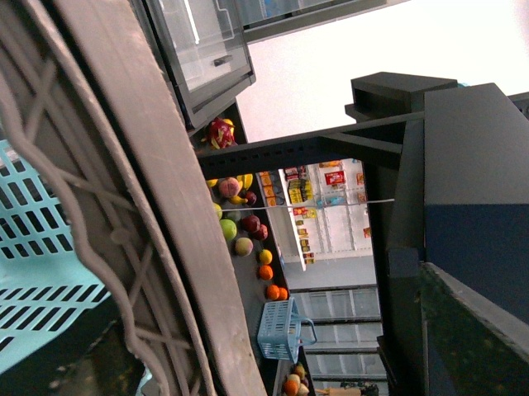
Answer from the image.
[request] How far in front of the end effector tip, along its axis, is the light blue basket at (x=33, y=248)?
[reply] 15.9 centimeters
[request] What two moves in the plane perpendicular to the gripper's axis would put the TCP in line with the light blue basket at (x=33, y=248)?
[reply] 21.9 centimeters to the left, then 11.7 centimeters down
